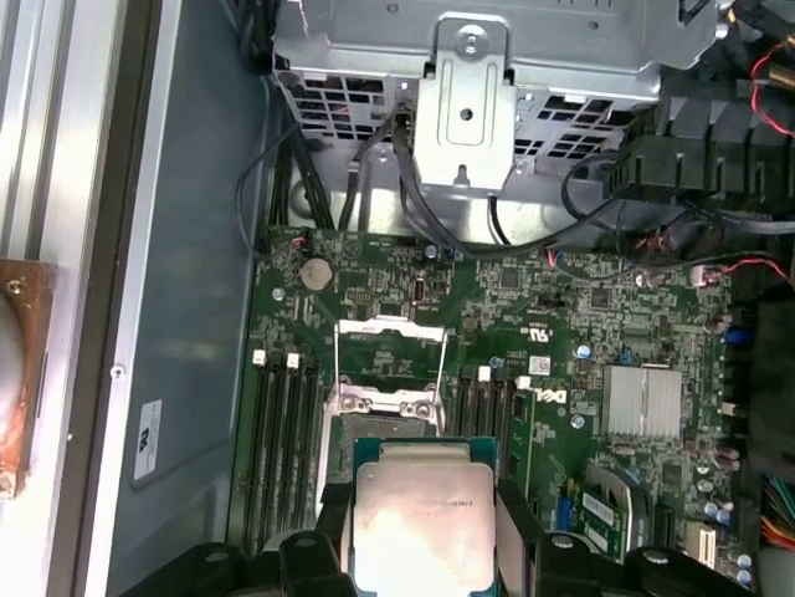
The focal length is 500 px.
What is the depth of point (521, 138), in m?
0.302
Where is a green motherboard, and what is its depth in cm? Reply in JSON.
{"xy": [531, 357], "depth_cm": 31.0}
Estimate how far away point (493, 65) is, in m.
0.240
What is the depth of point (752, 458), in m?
0.282
